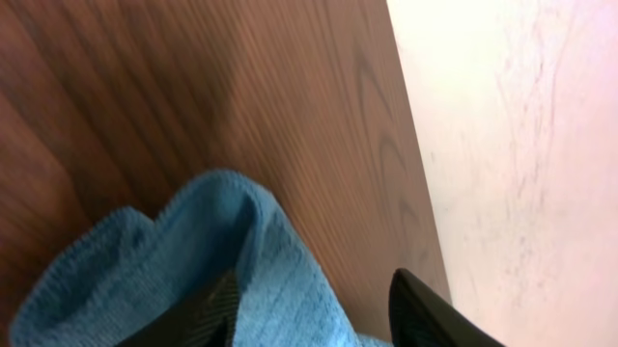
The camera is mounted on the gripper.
**Question:** gripper has to go left to reach the cloth located at (140,261)? Answer yes or no.
**Answer:** yes

**Question:** How much does the wrist need to advance for the fingertips to be even with the cloth located at (140,261)? Measure in inches. Leave out the unit.
**Answer:** 0.7

